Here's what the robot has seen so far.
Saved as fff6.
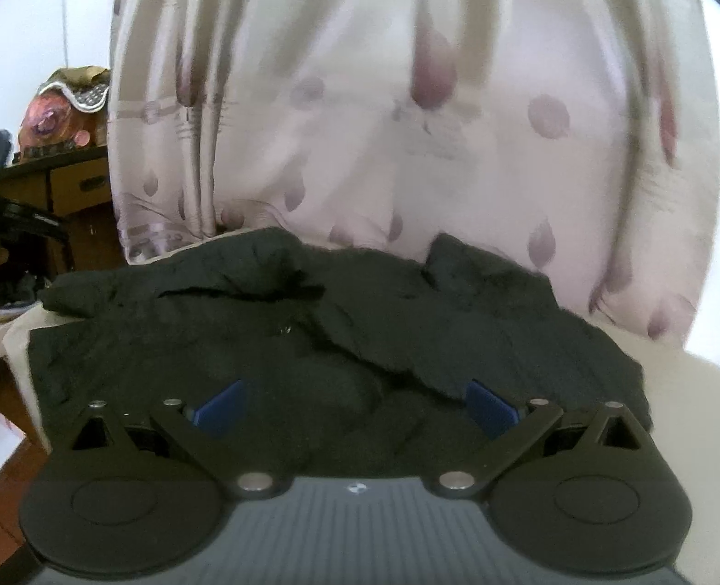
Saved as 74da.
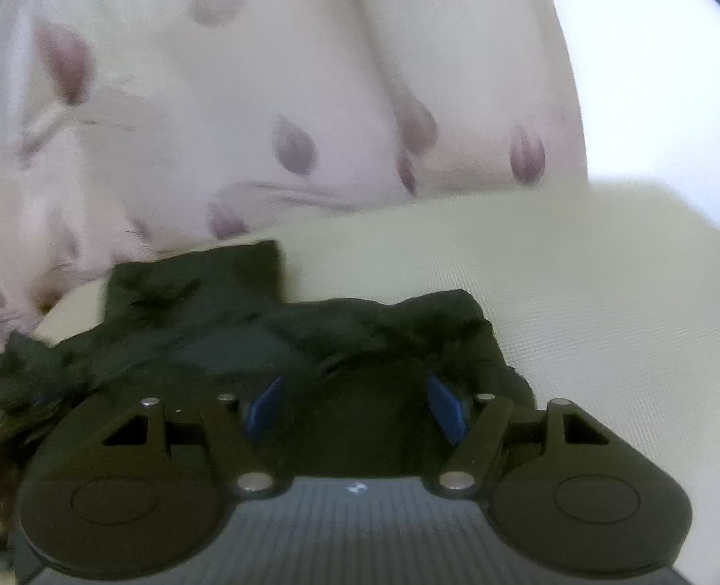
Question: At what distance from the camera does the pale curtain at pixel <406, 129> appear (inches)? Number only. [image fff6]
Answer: 22.4

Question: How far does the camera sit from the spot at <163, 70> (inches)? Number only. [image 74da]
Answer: 12.9

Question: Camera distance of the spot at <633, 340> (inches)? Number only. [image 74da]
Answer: 7.9

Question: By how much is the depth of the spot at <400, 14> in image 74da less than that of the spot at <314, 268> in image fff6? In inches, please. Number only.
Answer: 8.7

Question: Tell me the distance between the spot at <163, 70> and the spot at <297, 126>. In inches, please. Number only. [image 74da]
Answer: 8.3

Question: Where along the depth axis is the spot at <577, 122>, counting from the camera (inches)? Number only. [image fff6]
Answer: 18.5

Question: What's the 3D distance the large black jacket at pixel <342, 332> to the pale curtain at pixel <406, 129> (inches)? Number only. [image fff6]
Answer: 15.9

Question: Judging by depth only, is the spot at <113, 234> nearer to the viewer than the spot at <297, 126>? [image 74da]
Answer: No

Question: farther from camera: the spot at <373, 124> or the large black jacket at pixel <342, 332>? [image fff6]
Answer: spot at <373, 124>

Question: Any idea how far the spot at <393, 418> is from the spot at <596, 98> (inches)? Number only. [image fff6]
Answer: 24.8

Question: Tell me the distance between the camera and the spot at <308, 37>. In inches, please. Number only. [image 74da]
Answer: 13.0

